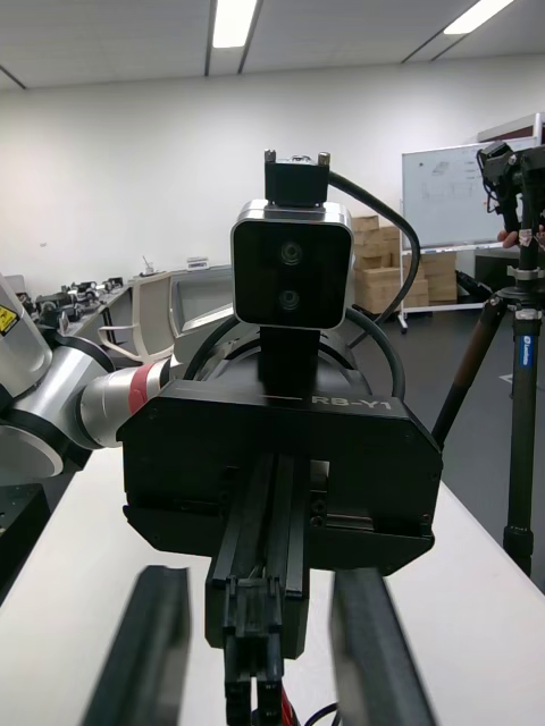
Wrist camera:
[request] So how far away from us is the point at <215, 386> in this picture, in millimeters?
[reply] 175mm
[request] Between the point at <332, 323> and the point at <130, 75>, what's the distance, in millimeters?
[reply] 4999mm
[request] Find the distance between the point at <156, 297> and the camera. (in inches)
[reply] 118.1in
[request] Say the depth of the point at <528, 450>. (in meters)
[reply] 0.849m
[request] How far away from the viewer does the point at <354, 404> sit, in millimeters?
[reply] 163mm
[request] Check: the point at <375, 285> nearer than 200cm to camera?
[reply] no
